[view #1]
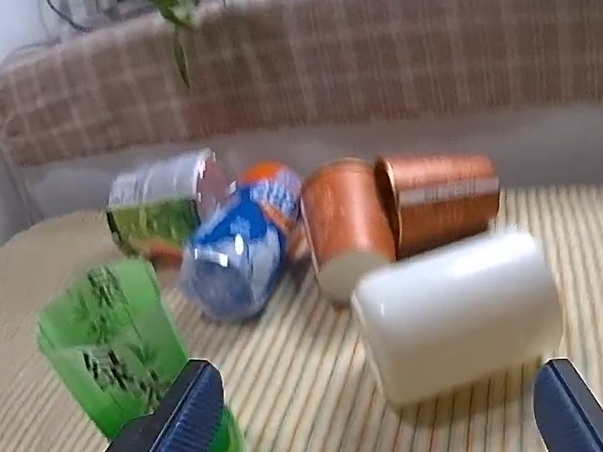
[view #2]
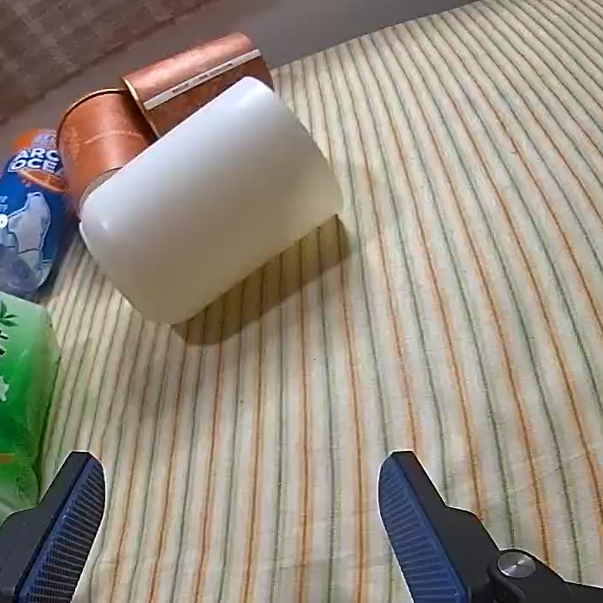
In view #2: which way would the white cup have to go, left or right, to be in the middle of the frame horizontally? right
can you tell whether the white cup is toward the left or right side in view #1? right
